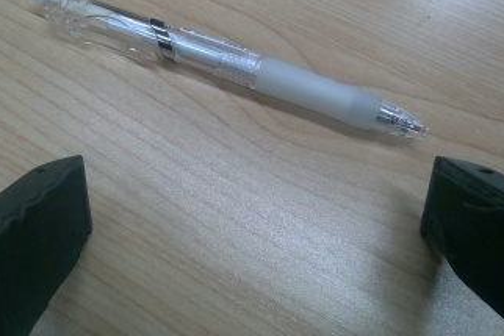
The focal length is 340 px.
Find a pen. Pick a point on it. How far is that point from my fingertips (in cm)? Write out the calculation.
Where the fingertips would meet: at (251, 167), depth ≈ 11.2 cm
Pen: at (94, 22), depth ≈ 12.3 cm
Ahead = object depth − fingertip depth = 12.3 − 11.2 = 1.1 cm
Right of the fingertips ≈ -5.6 cm
Down from the fingertips ≈ -5.2 cm
Total distance = √(ahead² + right² + down²) = √(1.1² + (-5.6)² + (-5.2)²) = 7.7 cm
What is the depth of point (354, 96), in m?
0.10
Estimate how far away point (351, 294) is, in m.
0.09
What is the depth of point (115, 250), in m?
0.09
